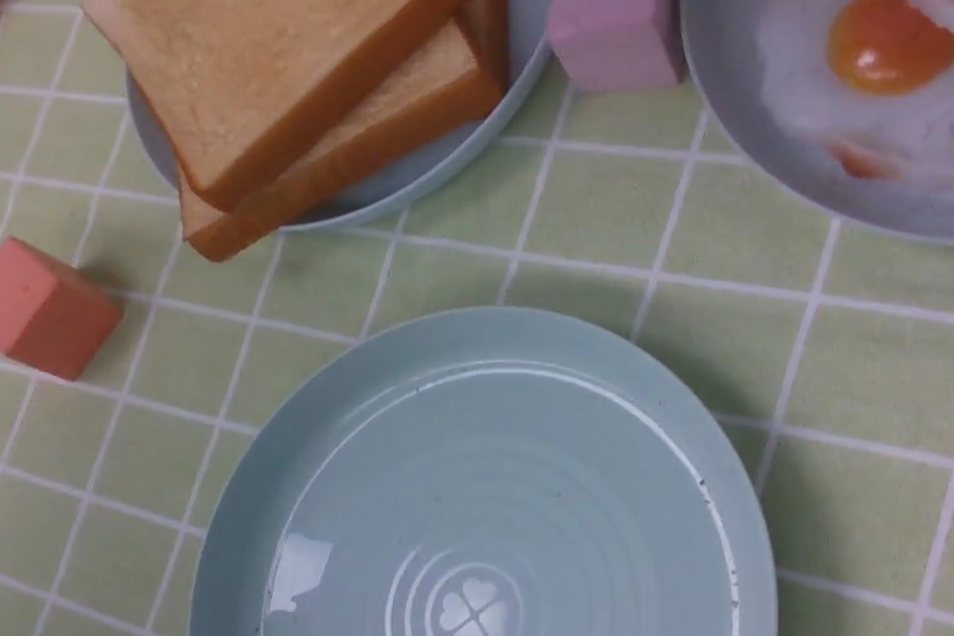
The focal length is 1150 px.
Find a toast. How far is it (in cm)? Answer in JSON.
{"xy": [439, 92], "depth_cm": 36.2}
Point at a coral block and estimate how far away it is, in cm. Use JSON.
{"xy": [36, 306], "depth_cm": 42.2}
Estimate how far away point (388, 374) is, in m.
0.378
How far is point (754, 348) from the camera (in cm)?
33.5
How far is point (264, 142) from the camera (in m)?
0.369
